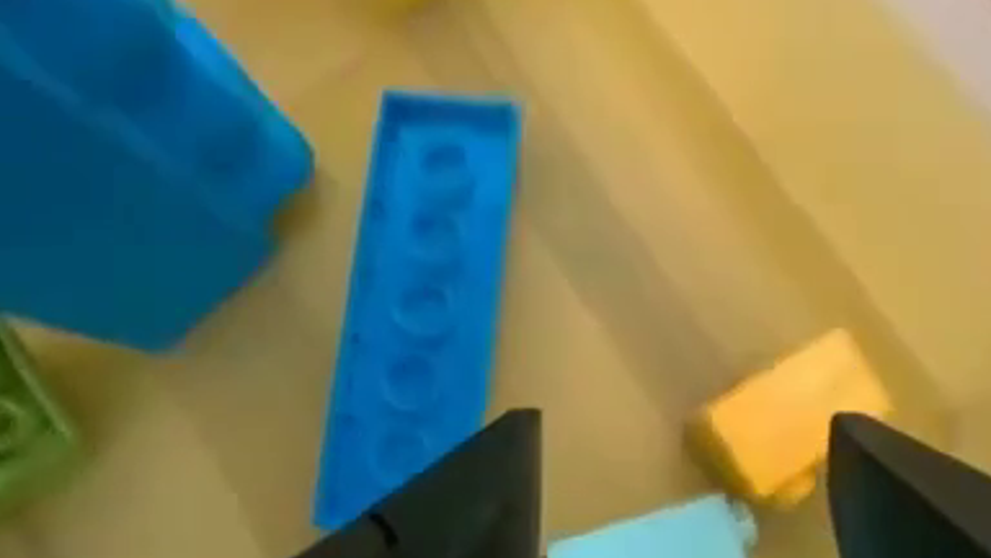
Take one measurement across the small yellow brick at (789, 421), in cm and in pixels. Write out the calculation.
Real size ≈ 2.1 cm
Edge pixels: (759, 374), (819, 468)
Apparent size = sqrt((819 - 759)^2 + (468 - 374)^2) = 112 px
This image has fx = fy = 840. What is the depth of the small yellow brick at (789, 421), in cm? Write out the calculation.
Depth = focal length * real size / apparent size = 840 * 2.1 / 112 = 15.8 cm
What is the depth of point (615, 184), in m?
0.204
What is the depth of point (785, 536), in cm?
18.9
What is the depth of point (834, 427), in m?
0.105
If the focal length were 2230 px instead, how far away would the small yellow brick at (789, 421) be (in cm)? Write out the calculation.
Depth = focal length * real size / apparent size = 2230 * 2.1 / 112 = 41.8 cm
